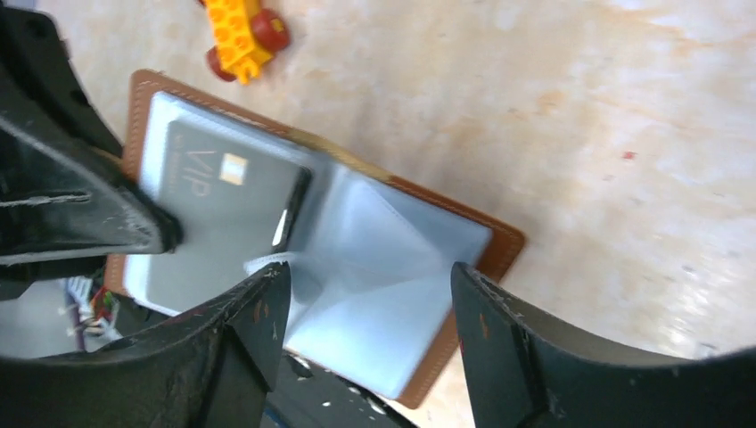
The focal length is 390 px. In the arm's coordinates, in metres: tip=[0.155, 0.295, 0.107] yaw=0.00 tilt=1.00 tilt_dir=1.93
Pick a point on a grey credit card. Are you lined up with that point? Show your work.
Grey credit card: at (223, 192)
Where the gripper would land if it went straight down: (367, 269)
Gap right in the image ≈ -0.046 m
Gap up in the image ≈ 0.029 m
Image right, in the arm's axes = (cos(yaw), sin(yaw)) = (cos(0.00), sin(0.00)) = (1.000, 0.000)
Image up, in the arm's axes = (-sin(yaw), cos(yaw)) = (0.000, 1.000)
Move = gap right × image right + gap up × image up = -0.046 × (1.000, 0.000) + 0.029 × (0.000, 1.000) = (-0.046, 0.029) m
Target = tip + move = (0.155, 0.295) + (-0.046, 0.029) = (0.109, 0.324) m
Length of the move = √((-0.046)² + 0.029²) = 0.054 m
Lined up (within 0.02 m)? 0.054 ≥ 0.02, so no
